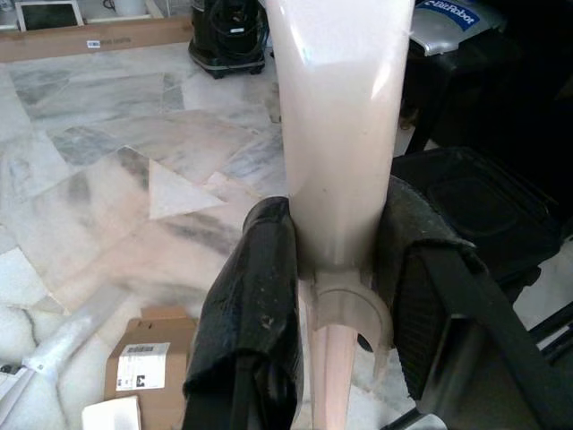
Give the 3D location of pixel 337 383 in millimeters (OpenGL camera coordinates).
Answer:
(18, -61, -127)

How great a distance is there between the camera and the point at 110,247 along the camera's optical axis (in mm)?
924

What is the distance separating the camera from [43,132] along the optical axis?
118.5 centimetres

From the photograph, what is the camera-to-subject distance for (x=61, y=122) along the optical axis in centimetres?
122.5

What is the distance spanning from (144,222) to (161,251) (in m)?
0.111

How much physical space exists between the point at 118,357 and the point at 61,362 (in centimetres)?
13.9

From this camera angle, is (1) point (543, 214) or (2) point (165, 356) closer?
(2) point (165, 356)

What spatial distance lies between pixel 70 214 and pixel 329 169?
109.1 cm

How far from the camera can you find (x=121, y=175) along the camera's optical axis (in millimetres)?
1089

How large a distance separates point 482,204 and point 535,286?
32.7 cm

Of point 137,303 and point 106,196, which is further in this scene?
point 106,196

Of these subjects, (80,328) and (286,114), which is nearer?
(286,114)

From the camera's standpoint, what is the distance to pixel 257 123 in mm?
1309

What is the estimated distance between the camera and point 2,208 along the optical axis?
0.975 m

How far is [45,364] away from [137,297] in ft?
0.684

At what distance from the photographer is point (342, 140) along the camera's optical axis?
65 millimetres

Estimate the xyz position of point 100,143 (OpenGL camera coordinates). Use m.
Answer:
(-0.606, 0.217, -1.173)

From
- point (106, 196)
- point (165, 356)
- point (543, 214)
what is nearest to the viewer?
point (165, 356)

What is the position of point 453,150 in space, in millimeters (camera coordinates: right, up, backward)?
(432, 155, -937)

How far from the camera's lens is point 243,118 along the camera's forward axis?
1318 mm

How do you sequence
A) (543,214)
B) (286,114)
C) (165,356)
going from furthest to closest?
(543,214) → (165,356) → (286,114)

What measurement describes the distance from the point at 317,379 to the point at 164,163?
1109 millimetres

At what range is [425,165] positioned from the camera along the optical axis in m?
0.890
